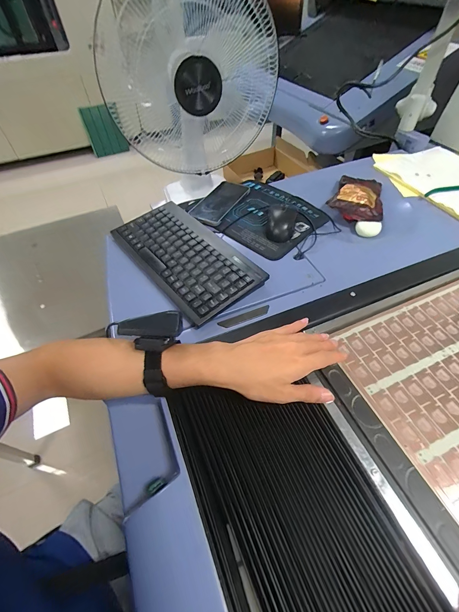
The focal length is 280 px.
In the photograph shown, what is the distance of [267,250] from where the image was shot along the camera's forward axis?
52.5 cm

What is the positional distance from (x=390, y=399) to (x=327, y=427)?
94 mm

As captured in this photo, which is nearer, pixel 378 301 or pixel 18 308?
pixel 378 301

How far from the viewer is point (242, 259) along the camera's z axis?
48.0cm

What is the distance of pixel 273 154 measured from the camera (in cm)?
125.2

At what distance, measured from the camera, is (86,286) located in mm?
976

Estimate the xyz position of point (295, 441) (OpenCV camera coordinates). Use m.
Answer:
(0.078, 0.160, 0.327)

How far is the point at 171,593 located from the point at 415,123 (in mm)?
1133

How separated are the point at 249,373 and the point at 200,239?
28.4 cm

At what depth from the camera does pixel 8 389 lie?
28.5 centimetres

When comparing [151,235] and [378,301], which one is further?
[151,235]

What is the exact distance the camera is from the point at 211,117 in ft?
2.651

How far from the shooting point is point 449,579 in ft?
0.822

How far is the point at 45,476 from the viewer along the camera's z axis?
1.110 m

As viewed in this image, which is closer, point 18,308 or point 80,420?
point 18,308

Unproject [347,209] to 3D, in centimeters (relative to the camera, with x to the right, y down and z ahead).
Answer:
(25.9, -21.2, 61.1)

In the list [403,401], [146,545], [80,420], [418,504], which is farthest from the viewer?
[80,420]

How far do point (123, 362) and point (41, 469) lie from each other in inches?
45.99

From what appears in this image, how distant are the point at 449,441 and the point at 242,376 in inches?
9.82

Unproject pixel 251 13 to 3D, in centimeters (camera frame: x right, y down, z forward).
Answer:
(5.5, -72.9, 69.2)

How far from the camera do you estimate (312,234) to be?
55.0 cm

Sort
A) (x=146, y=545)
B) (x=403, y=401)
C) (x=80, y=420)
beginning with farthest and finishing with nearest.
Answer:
(x=80, y=420)
(x=146, y=545)
(x=403, y=401)

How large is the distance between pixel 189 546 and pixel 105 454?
100.4 cm
